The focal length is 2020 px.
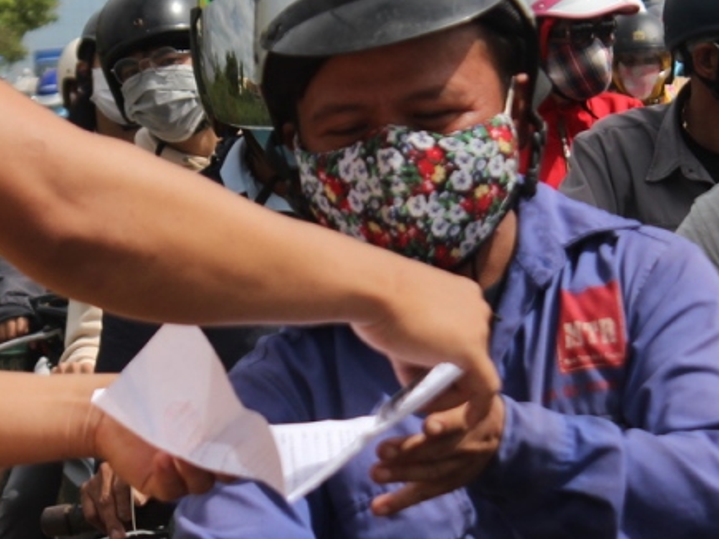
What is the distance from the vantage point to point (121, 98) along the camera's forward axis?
21.2 ft

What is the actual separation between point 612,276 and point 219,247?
3.14 feet

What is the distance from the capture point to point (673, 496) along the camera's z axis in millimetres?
2295

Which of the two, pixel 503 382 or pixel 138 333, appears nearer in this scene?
pixel 503 382

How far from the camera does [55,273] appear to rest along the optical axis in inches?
70.4

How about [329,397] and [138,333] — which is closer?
[329,397]

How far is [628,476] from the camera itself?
7.44ft

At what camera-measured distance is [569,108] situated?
7544mm

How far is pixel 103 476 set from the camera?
397 cm

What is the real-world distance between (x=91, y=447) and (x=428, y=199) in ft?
1.72

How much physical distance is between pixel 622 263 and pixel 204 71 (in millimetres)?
2029

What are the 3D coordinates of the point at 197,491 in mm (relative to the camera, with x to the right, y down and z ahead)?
(-191, 262, 2395)

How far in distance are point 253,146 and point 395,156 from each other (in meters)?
0.82

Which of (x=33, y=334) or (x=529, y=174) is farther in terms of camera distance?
(x=33, y=334)

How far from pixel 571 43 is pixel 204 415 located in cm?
545

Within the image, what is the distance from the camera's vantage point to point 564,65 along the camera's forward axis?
728cm

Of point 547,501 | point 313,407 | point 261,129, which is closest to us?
point 547,501

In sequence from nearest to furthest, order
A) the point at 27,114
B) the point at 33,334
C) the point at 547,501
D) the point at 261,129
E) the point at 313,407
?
1. the point at 27,114
2. the point at 547,501
3. the point at 313,407
4. the point at 261,129
5. the point at 33,334

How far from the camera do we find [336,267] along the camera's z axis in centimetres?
182

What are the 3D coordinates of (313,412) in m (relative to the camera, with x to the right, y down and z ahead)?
(-0.06, 0.18, 2.61)

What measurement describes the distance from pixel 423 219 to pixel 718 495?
1.68ft

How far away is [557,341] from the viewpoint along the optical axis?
259 cm

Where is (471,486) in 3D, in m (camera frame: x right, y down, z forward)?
(0.12, 0.24, 2.23)
